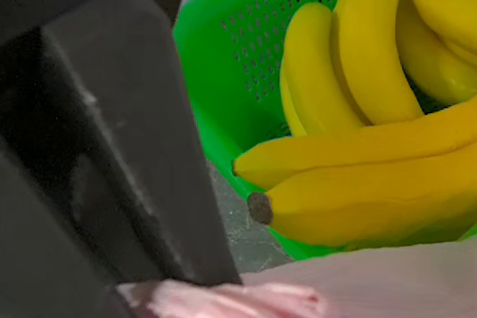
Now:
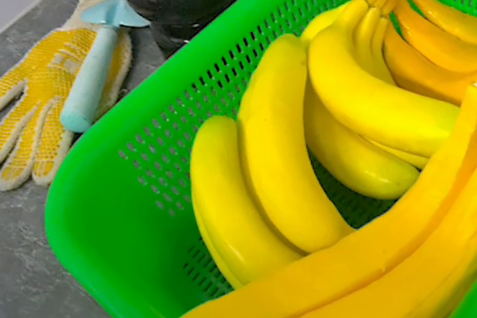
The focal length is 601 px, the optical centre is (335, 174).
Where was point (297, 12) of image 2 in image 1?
out of view
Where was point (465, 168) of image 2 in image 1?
out of view
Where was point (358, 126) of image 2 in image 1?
[448, 29]
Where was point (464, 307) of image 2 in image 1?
out of view
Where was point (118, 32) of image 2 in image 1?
out of view
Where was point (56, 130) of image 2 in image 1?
hidden
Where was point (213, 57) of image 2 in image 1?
out of view
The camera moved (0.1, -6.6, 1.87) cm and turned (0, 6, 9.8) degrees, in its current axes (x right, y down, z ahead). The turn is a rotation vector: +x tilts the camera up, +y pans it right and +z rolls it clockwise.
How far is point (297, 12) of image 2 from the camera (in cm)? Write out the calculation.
In image 1: out of view, so can't triangulate
Depth ~ 45.3 cm
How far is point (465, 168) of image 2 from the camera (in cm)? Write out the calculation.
In image 1: out of view, so can't triangulate
Depth ~ 31.0 cm
